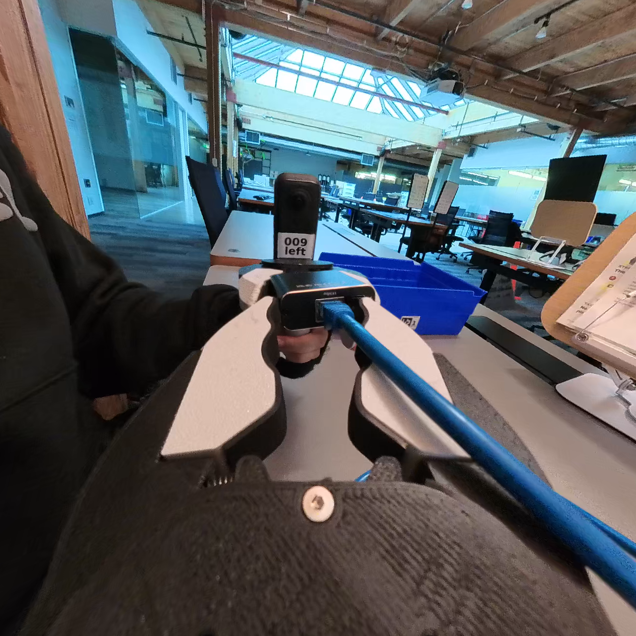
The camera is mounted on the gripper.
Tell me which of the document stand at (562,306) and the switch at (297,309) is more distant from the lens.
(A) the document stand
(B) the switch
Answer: A
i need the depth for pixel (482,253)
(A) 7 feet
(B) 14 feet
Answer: A
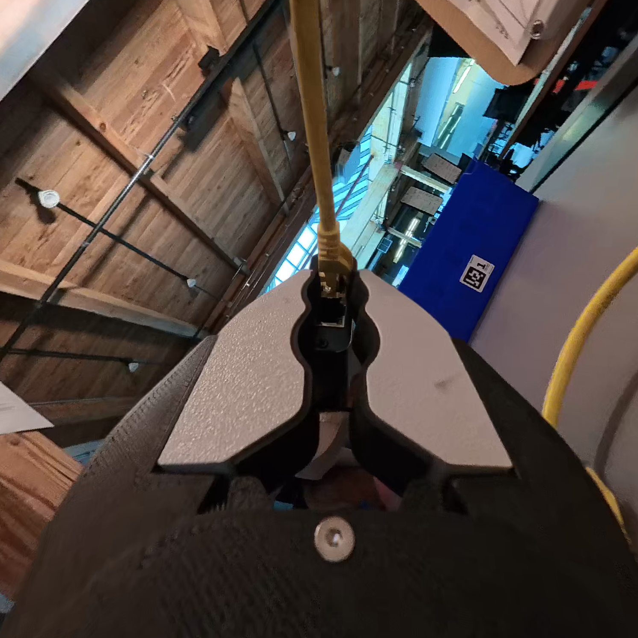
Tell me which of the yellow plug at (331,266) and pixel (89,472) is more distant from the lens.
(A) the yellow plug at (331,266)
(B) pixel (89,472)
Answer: A
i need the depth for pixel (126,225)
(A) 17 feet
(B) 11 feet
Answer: B
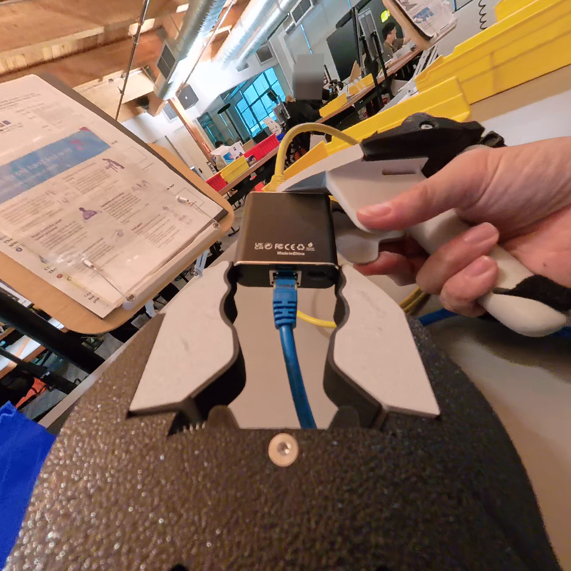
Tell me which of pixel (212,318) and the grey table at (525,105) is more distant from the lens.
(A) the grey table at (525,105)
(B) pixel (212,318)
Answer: A
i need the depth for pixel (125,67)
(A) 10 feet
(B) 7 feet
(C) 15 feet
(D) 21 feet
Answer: C
